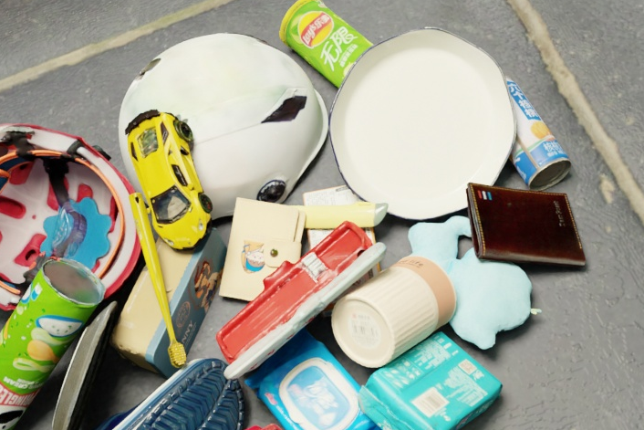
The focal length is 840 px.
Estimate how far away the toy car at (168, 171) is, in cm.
89.5
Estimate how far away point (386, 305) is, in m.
0.815
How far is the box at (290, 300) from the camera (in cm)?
86.4
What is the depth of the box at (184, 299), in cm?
93.4
